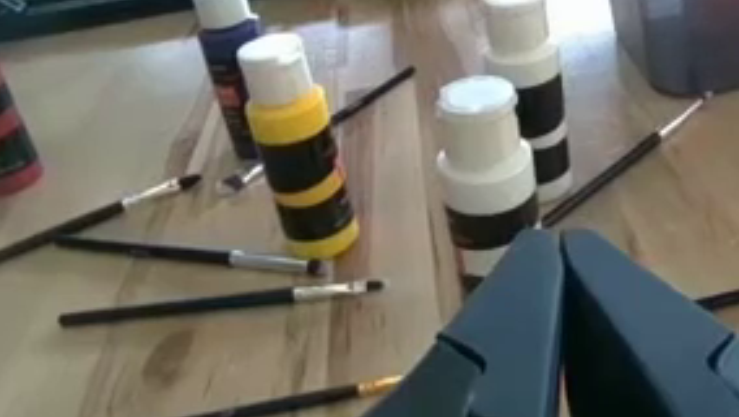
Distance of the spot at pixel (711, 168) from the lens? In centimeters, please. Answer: 38.6
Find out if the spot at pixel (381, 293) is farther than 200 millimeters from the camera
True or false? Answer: true
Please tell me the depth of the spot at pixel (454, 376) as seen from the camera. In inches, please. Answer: 2.7
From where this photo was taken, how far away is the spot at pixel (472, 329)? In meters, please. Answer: 0.077
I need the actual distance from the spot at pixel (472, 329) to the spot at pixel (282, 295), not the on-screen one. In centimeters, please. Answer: 30.2
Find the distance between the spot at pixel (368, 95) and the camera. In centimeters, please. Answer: 52.5
